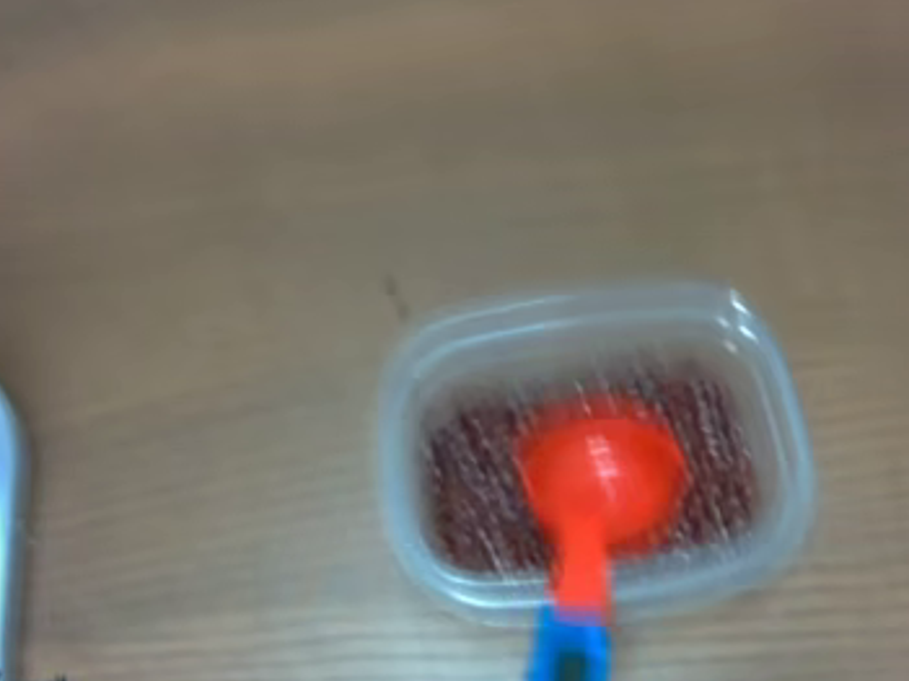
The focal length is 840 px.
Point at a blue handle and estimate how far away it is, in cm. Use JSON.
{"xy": [573, 646], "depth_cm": 27.7}
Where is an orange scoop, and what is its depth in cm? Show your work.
Location: (602, 464)
Edges: (543, 524), (683, 488)
Apparent size = √((683 - 543)² + (524 - 488)²) = 145 px
True size ≈ 5.9 cm
Depth = focal length × true size / apparent size = 840 × 5.9 / 145 = 34.2 cm
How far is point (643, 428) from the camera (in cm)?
35.6
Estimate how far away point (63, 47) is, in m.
0.511
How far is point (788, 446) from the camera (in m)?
0.313
